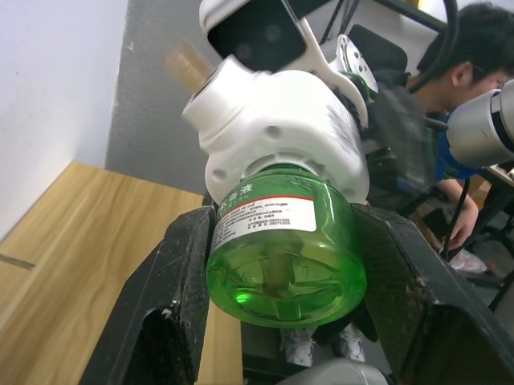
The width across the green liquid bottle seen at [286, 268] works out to 39 mm.
